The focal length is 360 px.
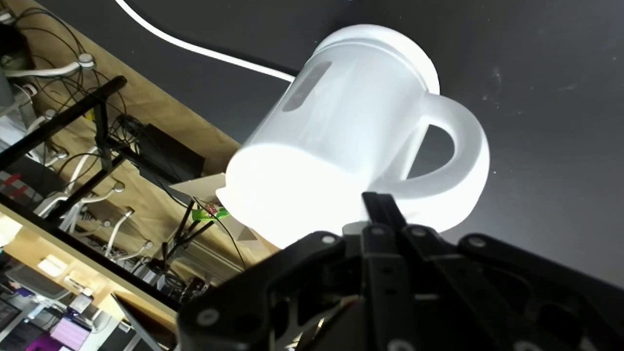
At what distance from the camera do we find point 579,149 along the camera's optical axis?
324mm

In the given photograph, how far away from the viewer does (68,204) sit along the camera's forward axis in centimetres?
211.1

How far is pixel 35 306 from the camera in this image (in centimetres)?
349.8

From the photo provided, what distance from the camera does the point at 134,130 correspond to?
195.9 centimetres

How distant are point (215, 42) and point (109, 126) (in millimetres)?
1916

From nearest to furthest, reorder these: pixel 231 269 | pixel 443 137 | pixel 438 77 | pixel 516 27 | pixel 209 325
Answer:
pixel 209 325 < pixel 516 27 < pixel 438 77 < pixel 443 137 < pixel 231 269

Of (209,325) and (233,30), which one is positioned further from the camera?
(233,30)

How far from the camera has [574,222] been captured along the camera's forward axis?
383 mm

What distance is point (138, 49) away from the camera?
0.47 metres

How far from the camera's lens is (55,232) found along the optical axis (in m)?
1.30

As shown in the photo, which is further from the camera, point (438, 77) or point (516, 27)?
point (438, 77)

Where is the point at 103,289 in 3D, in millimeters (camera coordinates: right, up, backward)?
(-909, -485, -1545)

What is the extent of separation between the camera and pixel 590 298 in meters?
0.10

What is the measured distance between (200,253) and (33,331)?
2085mm

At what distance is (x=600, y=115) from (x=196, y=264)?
3200 millimetres

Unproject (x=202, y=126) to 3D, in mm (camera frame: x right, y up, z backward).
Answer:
(-559, 257, -1789)

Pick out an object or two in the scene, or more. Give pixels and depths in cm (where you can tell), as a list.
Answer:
- white cord [204,51]
- handle [470,146]: 23.7 cm

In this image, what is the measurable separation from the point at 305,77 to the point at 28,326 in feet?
14.76
